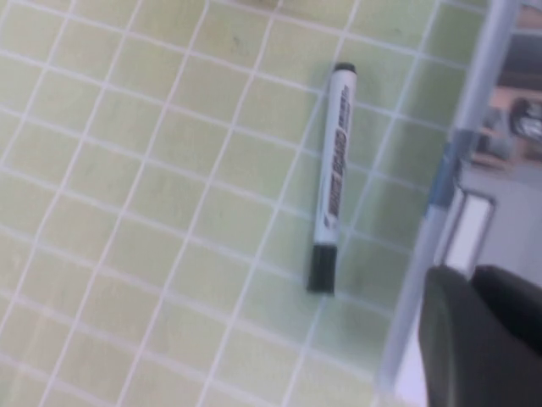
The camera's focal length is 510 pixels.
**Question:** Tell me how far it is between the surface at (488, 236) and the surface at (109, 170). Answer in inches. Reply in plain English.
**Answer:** The direct distance between the surface at (488, 236) and the surface at (109, 170) works out to 9.3 inches.

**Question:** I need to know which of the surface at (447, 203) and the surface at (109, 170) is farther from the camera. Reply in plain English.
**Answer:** Of the surface at (447, 203) and the surface at (109, 170), the one farther from the camera is the surface at (109, 170).

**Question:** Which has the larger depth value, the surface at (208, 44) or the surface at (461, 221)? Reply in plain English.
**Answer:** Looking at the surface at (208, 44) and the surface at (461, 221), the one further back is the surface at (208, 44).

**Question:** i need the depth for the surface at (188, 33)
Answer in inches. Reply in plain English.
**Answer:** The surface at (188, 33) lies at roughly 13.8 inches from the camera.

